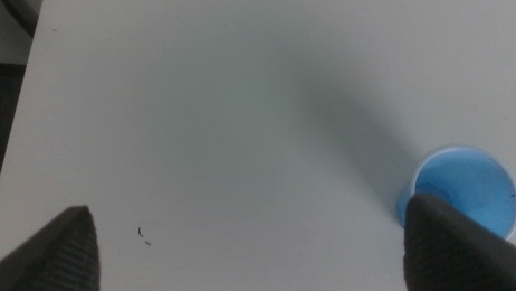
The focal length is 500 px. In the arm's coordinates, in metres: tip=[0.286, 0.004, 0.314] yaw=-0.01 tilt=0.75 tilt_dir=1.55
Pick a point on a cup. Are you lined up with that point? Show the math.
Cup: pixel (468, 188)
Going straight down, the gripper lands at: (252, 282)
Gap right in the image: about 0.156 m
Gap up in the image: about 0.055 m
Image right, in the arm's axes = (cos(yaw), sin(yaw)) = (cos(-0.01), sin(-0.01)) = (1.000, -0.010)
Image up, in the arm's axes = (-sin(yaw), cos(yaw)) = (0.010, 1.000)
Move = gap right * image right + gap up * image up = 0.156 * (1.000, -0.010) + 0.055 * (0.010, 1.000) = (0.157, 0.053) m
Goal = tip + move = (0.286, 0.004) + (0.157, 0.053) = (0.443, 0.057) m
Distance to move = sqrt(0.157^2 + 0.053^2) = 0.166 m
Lined up (within 0.02 m)? 0.166 >= 0.02, so no
